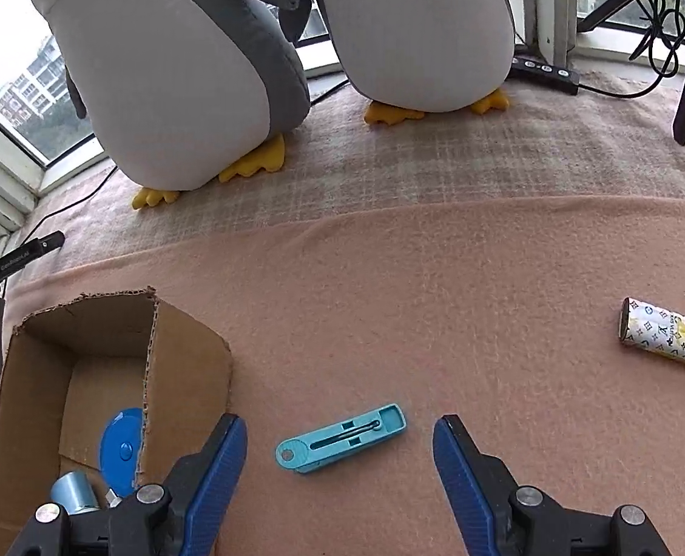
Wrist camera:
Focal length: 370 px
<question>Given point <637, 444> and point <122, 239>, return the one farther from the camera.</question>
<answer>Point <122, 239></answer>
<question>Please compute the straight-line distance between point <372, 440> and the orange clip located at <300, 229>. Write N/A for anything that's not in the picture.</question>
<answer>N/A</answer>
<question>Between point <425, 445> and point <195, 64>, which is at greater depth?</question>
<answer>Point <195, 64></answer>
